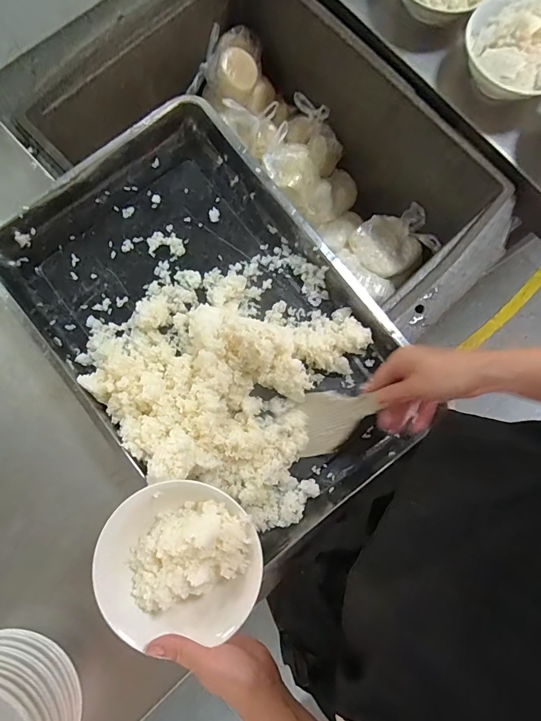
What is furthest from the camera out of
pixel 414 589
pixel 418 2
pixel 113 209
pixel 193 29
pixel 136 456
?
pixel 193 29

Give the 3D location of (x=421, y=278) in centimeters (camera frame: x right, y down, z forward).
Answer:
(23.3, -12.5, 66.0)

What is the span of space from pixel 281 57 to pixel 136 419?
2.568ft

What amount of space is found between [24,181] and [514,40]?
768 mm

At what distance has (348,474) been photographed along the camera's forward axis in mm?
552

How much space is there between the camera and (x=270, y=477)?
0.519 meters

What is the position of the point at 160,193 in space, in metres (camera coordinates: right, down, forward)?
(-0.172, -0.253, 0.627)

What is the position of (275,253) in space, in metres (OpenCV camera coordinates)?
(0.005, -0.156, 0.612)

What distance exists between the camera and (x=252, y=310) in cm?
60.1

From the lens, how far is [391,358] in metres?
0.477

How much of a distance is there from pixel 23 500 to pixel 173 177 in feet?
1.714

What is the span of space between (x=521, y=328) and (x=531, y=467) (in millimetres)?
1496

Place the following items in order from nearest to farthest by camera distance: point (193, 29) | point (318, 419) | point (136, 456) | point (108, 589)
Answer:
point (108, 589), point (136, 456), point (318, 419), point (193, 29)

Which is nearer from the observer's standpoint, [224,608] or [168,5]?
[224,608]

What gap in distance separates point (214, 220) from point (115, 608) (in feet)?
1.738

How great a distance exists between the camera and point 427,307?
2.125 feet

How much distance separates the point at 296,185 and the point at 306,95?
20.7 cm

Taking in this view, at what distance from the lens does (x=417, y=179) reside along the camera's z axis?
814 millimetres

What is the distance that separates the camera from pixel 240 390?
0.553 meters

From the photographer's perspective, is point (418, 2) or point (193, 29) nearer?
point (418, 2)

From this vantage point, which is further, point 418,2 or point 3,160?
point 418,2

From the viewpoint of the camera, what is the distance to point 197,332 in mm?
526

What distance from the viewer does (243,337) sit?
0.509 m
